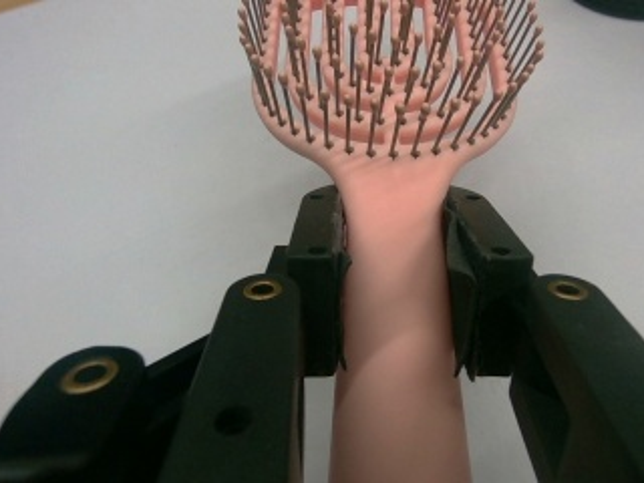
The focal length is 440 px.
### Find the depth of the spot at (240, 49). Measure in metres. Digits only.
0.249

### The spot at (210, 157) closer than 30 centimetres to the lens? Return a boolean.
true

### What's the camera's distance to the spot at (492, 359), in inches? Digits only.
3.2

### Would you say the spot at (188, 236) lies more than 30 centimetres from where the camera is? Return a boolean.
false

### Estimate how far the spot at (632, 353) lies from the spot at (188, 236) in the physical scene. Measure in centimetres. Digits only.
15.7

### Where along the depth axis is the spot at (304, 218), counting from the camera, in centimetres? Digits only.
9.7

